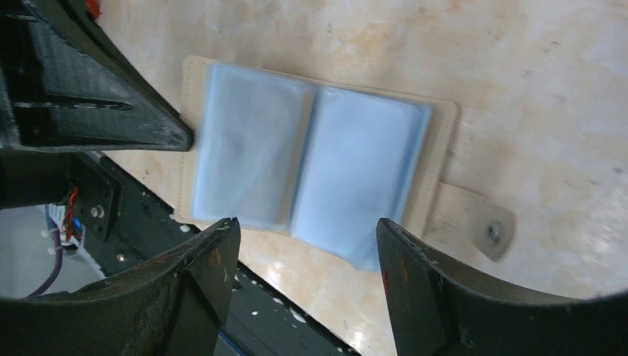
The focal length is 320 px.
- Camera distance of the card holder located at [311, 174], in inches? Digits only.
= 7.6
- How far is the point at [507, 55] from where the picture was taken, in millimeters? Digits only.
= 148
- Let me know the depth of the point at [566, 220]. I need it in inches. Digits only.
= 5.6
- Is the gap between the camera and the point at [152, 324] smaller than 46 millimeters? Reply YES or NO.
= NO
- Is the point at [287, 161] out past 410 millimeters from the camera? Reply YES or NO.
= NO
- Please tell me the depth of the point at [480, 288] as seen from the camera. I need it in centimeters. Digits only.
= 7.2
